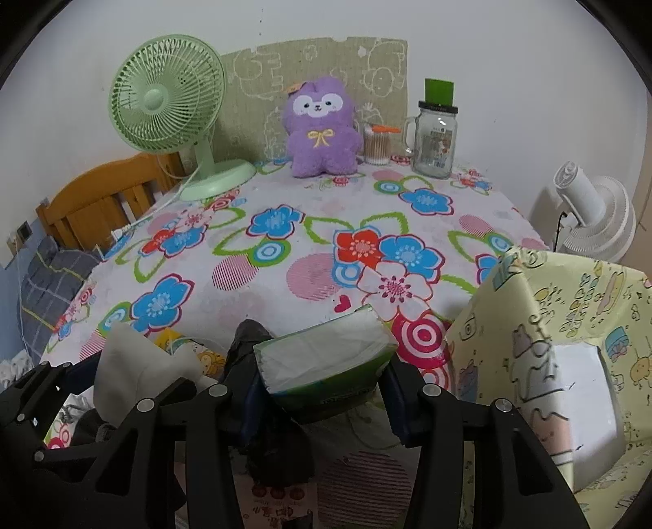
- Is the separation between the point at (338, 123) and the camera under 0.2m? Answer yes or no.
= no
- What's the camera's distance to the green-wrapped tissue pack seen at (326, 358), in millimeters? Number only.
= 89
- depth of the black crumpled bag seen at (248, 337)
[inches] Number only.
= 5.7
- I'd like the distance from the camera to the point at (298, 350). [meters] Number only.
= 0.092
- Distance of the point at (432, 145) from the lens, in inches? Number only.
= 14.3
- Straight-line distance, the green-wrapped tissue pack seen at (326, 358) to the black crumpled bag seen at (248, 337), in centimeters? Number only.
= 7.3
